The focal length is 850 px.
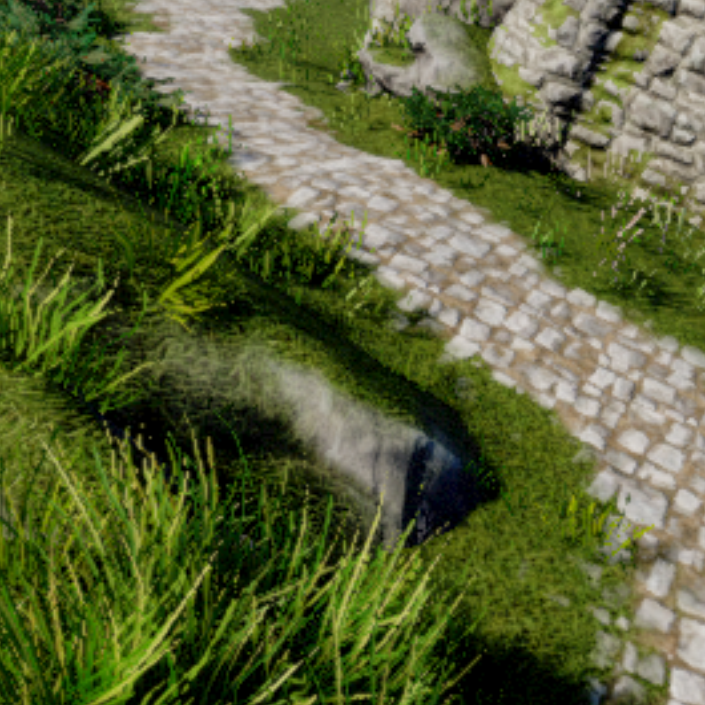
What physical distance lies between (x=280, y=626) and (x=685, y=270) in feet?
27.0

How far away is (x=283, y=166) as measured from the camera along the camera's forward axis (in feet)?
34.1

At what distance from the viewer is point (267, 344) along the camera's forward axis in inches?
219

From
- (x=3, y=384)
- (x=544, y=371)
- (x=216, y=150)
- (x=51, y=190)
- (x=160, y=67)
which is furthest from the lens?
(x=160, y=67)

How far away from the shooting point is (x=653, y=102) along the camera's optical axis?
12.5 meters

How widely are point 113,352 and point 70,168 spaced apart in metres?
1.95

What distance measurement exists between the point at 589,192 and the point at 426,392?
6476 mm

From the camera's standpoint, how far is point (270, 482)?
520 cm

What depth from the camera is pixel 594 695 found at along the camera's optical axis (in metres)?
4.92

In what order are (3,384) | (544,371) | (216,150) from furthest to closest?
1. (216,150)
2. (544,371)
3. (3,384)

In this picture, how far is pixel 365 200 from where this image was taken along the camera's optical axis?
975cm

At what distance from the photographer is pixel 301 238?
886cm

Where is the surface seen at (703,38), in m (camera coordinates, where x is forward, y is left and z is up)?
(12.07, -5.14, 4.55)

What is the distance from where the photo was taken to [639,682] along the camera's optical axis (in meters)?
5.03

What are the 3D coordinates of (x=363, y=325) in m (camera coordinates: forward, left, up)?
(7.73, -0.17, 0.20)

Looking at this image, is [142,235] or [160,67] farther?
[160,67]

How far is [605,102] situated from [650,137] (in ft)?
2.80

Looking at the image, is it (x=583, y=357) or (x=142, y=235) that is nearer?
(x=142, y=235)

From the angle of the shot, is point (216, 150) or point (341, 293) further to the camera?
point (216, 150)

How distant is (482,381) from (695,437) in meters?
2.04

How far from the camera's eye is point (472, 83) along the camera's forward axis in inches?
514

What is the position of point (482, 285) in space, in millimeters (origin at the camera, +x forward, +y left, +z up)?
(8696, -1383, 654)

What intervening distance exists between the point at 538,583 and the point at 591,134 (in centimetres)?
917
